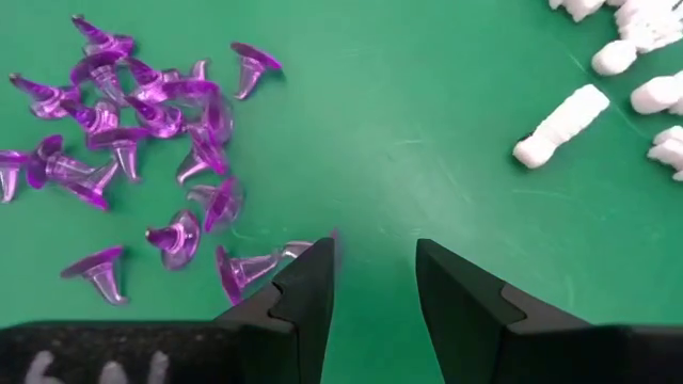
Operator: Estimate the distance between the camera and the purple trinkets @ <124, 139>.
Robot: The purple trinkets @ <124, 139> sit about 14.7 centimeters away.
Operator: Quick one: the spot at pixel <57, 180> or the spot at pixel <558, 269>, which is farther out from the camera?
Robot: The spot at pixel <57, 180> lies farther out.
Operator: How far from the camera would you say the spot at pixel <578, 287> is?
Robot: Somewhere near 12.2 centimeters.
